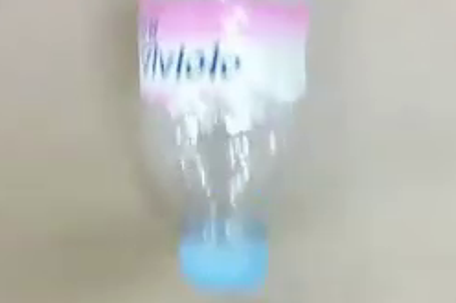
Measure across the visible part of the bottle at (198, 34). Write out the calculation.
Actual size ≈ 5.2 cm
Edge pixels: (140, 34), (306, 34)
Size in pixels = 306 - 140 = 166 px
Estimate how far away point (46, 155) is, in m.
0.25
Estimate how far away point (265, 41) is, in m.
0.19
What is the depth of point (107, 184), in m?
0.25
